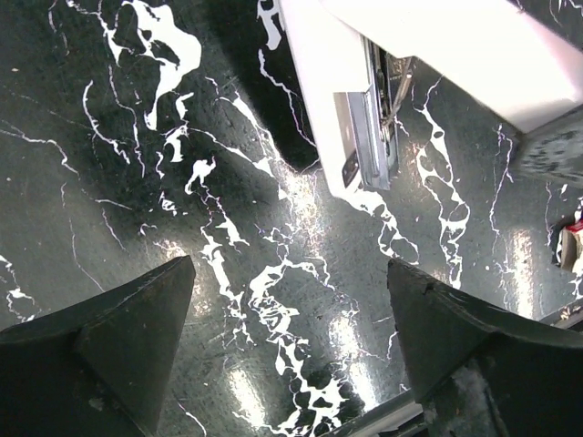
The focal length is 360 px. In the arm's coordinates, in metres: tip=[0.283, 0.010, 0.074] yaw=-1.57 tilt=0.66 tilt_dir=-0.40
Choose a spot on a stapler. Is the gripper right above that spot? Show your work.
Stapler: at (355, 49)
Where the gripper would land: (256, 225)
Offset right in the image: about 0.020 m
Offset up in the image: about 0.083 m
Image right, in the arm's axes = (cos(yaw), sin(yaw)) = (cos(-1.57), sin(-1.57)) = (0.001, -1.000)
Image up, in the arm's axes = (-sin(yaw), cos(yaw)) = (1.000, 0.001)
Move = offset right * image right + offset up * image up = 0.020 * (0.001, -1.000) + 0.083 * (1.000, 0.001) = (0.083, -0.020) m
New position = tip + move = (0.283, 0.010) + (0.083, -0.020) = (0.366, -0.010) m
Length of the move = sqrt(0.083^2 + (-0.020)^2) = 0.085 m
Lined up (within 0.02 m)? 0.085 >= 0.02, so no
